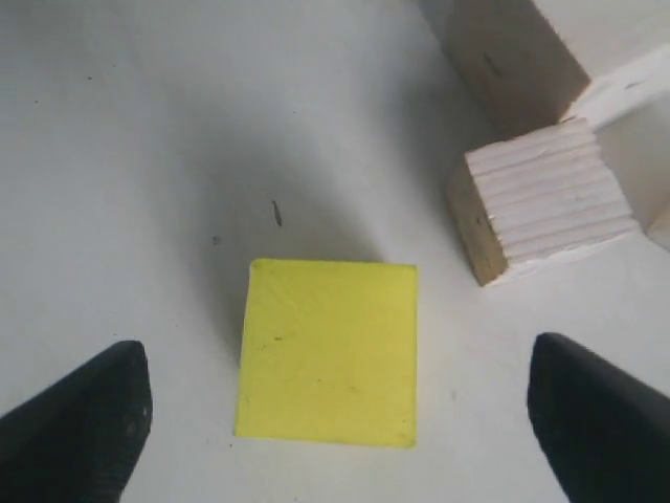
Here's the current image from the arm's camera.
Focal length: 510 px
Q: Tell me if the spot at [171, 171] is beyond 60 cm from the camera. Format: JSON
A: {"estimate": false}
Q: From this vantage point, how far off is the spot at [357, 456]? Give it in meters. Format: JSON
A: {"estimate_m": 0.223}
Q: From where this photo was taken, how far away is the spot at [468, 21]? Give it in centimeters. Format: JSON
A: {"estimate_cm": 23.9}
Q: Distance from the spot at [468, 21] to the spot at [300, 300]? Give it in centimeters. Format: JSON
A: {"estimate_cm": 15.2}
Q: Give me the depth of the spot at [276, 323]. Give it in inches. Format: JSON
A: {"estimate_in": 7.1}
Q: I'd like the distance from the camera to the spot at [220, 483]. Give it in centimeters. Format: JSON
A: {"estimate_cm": 22.4}
